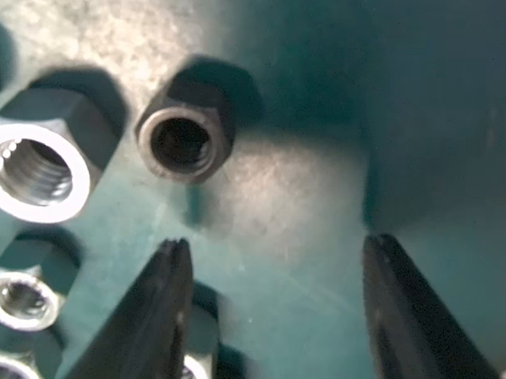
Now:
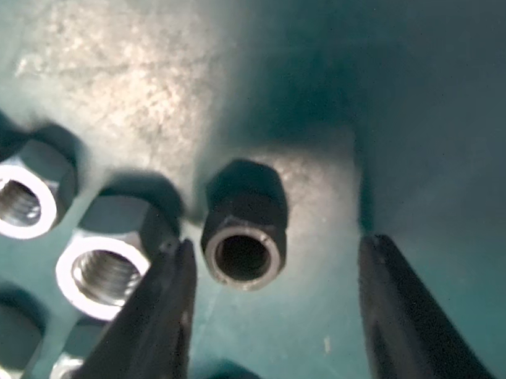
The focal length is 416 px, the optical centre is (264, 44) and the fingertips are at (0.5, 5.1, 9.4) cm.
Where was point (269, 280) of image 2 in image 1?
[214, 169]
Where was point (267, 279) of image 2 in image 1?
[210, 168]
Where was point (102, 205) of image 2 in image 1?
[26, 97]
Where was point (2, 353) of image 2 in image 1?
out of view
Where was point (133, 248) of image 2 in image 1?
[59, 137]
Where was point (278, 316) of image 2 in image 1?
[232, 221]
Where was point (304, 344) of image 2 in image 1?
[262, 255]
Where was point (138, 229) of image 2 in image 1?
[65, 117]
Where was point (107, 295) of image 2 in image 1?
[32, 194]
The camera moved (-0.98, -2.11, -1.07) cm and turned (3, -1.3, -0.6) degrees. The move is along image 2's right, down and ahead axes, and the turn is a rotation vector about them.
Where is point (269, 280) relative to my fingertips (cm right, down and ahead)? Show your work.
Match in image 1: (214, 169)
Lens distortion: small, but non-square pixels can throw off triangulation
Estimated depth ≈ 9.1 cm
Right of the camera ≈ 0.1 cm
Down from the camera ≈ 4.8 cm
From the fingertips = (right, down, depth) - fingertips = (0.1, 4.8, 9.1) - (0.5, 5.1, 9.4) = (-0.4, -0.3, -0.3) cm
Between the fingers? yes
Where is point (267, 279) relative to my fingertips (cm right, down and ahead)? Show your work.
Match in image 1: (210, 168)
Lens distortion: small, but non-square pixels can throw off triangulation
Estimated depth ≈ 9.1 cm
Right of the camera ≈ 0.1 cm
Down from the camera ≈ 4.8 cm
From the fingertips = (right, down, depth) - fingertips = (0.1, 4.8, 9.1) - (0.5, 5.1, 9.4) = (-0.4, -0.3, -0.3) cm
Between the fingers? yes
